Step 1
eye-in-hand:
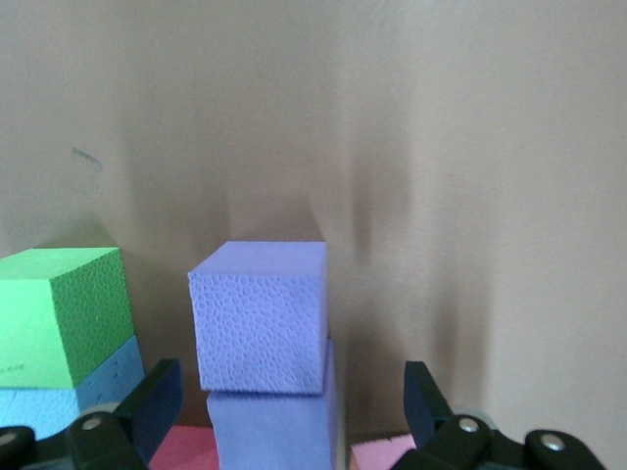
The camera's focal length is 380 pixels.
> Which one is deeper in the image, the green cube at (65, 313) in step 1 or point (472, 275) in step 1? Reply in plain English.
Comparing point (472, 275) in step 1 with the green cube at (65, 313) in step 1, the object at greater depth is point (472, 275) in step 1.
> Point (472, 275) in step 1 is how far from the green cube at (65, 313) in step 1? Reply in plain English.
A string stretched from the green cube at (65, 313) in step 1 to point (472, 275) in step 1 would measure 0.221 m.
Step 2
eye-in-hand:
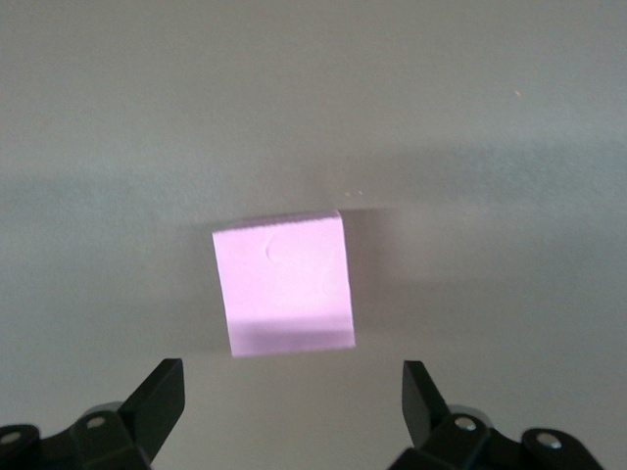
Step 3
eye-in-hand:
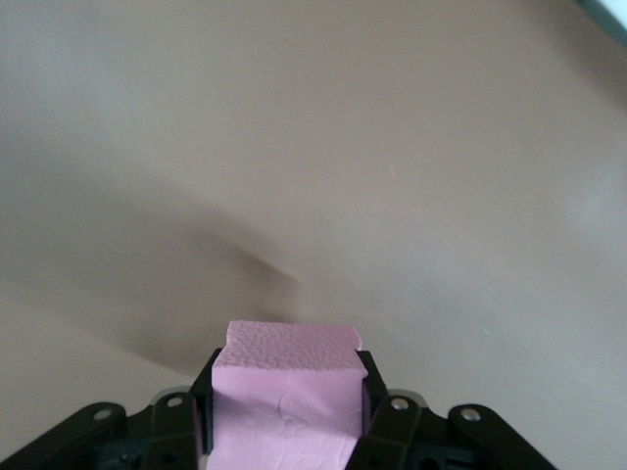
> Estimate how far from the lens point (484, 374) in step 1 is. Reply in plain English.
Along the camera's viewing axis, point (484, 374) in step 1 is 0.235 m out.
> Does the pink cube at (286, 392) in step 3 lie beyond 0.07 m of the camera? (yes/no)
Yes
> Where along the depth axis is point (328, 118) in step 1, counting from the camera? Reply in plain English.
The distance from the camera to point (328, 118) in step 1 is 0.207 m.
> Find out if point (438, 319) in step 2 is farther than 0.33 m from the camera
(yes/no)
No
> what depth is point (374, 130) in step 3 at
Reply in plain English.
The camera depth at point (374, 130) in step 3 is 0.222 m.
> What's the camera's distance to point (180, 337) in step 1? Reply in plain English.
The distance between the lens and point (180, 337) in step 1 is 0.248 m.
